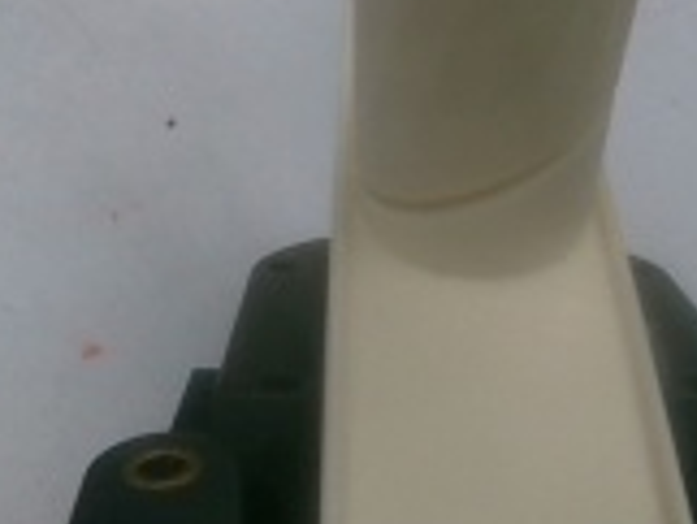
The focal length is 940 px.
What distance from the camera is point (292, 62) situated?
24.1 centimetres

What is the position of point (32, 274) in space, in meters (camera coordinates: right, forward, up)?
(-0.064, 0.195, -0.003)

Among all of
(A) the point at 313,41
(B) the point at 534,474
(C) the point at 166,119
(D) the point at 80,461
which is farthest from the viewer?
(A) the point at 313,41

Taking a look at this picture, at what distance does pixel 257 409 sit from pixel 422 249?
0.073ft

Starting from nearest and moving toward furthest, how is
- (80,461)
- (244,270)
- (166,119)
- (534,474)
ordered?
(534,474)
(80,461)
(244,270)
(166,119)

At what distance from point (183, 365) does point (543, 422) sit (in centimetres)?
11.8

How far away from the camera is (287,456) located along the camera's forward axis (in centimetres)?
8.0

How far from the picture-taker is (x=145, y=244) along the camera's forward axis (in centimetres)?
20.2

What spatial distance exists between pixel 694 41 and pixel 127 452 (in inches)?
9.31

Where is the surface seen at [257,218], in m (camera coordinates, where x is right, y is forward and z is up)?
(-0.020, 0.210, 0.009)

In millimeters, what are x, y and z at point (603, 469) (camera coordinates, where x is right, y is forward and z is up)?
(21, 75, -17)

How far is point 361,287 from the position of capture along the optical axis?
8.9cm

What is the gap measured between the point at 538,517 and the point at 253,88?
0.177m

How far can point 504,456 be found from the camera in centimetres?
7.6

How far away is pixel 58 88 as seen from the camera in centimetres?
22.7

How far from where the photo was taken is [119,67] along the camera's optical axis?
233 millimetres

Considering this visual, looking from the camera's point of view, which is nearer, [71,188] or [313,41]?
[71,188]

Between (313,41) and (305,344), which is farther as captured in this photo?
(313,41)

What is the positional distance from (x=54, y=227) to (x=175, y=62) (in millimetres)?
58

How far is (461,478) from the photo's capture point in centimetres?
7.5

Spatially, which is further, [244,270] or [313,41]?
[313,41]

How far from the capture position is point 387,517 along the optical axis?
74 millimetres
